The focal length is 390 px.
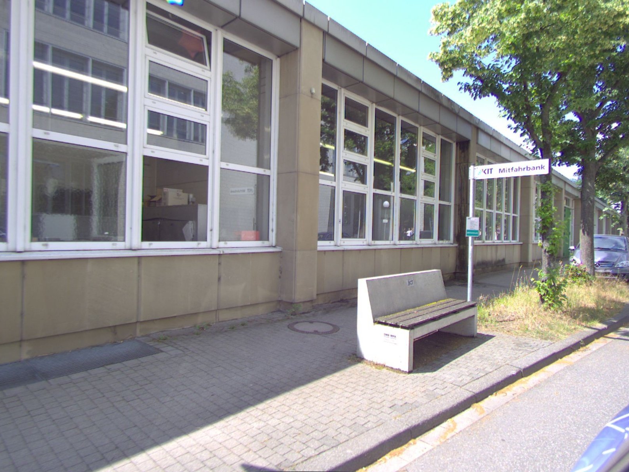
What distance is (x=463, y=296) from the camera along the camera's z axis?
8.89 meters

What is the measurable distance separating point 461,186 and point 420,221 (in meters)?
2.64

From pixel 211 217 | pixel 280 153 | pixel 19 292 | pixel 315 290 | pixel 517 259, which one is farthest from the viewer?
pixel 517 259

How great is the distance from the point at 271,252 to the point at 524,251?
1560 cm

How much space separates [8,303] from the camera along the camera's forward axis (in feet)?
12.4

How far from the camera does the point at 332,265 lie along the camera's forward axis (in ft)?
25.0

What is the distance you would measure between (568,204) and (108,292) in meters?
30.1

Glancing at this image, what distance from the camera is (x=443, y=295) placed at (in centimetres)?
885

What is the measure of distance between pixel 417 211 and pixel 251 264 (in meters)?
8.43

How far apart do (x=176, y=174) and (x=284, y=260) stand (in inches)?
168

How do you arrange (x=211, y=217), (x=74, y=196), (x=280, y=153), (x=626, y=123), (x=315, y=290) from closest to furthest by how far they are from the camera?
(x=74, y=196), (x=211, y=217), (x=280, y=153), (x=315, y=290), (x=626, y=123)

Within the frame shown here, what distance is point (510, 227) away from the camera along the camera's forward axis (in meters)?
17.2

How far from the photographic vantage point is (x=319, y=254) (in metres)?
7.30

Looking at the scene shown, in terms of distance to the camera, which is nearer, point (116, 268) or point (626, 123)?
point (116, 268)

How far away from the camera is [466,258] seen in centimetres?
1219

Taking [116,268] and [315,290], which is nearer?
[116,268]

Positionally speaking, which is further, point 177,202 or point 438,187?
point 438,187

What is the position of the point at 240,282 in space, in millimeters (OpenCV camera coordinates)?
(-1127, 676, 5947)

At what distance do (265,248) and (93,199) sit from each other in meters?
2.57

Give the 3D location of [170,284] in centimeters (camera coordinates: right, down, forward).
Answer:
(-189, 61, 508)

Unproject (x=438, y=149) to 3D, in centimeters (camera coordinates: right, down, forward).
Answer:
(362, -243, 1145)

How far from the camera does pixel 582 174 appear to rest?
11.3 m

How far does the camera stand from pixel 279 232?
6585 millimetres
